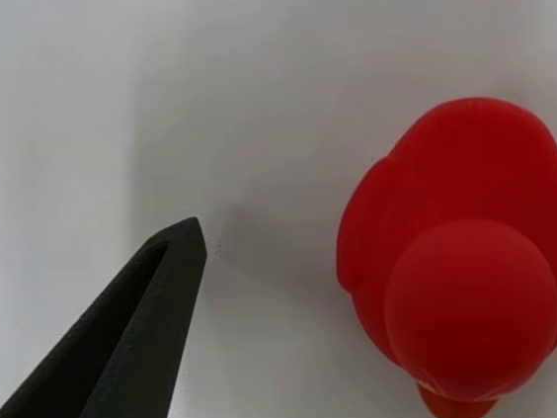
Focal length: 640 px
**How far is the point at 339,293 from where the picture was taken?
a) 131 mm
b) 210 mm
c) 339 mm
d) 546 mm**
a

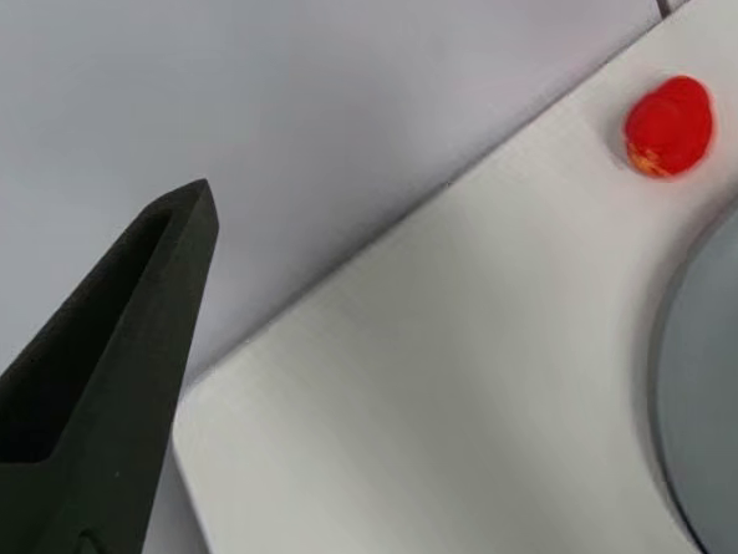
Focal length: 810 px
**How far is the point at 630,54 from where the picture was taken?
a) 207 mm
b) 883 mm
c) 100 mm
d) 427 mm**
d

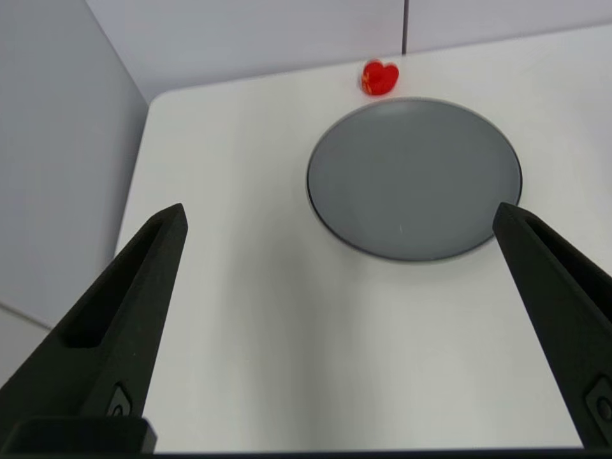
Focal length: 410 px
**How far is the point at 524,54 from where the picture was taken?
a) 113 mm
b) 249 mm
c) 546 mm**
c

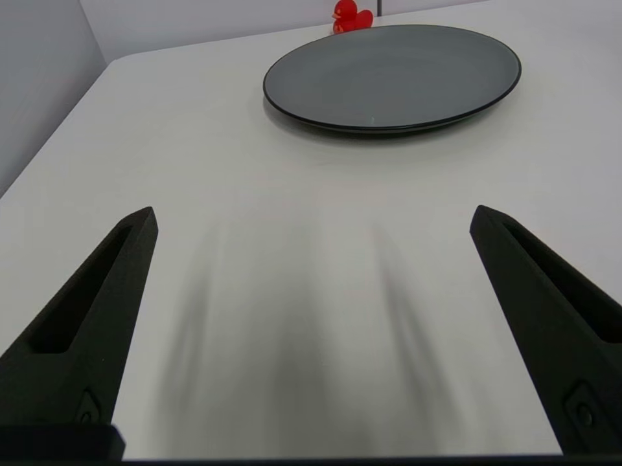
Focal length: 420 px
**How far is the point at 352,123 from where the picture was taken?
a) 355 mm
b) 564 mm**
a

